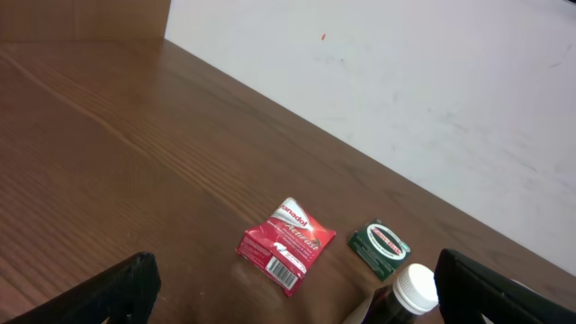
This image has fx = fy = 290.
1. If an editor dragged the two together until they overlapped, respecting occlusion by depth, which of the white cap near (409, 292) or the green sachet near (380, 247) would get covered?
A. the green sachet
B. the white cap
A. the green sachet
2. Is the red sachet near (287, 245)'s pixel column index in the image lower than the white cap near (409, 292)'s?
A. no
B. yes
B. yes
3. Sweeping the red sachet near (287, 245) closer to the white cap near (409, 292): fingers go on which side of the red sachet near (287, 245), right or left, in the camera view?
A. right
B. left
B. left
